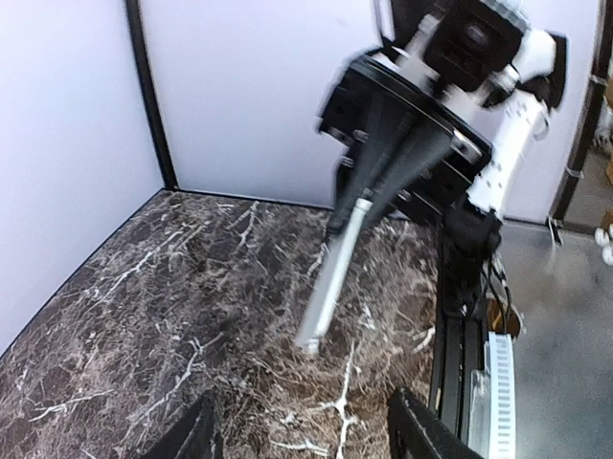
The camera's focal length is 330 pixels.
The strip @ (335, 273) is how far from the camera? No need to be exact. It's about 12 cm away.
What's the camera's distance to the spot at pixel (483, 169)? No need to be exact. Around 16 cm.
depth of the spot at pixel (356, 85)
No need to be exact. The depth is 16 cm.
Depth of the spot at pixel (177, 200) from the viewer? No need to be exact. That's 80 cm.
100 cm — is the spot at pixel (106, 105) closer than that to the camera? yes
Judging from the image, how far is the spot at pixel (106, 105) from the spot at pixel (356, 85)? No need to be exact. Roughly 72 cm in a straight line.
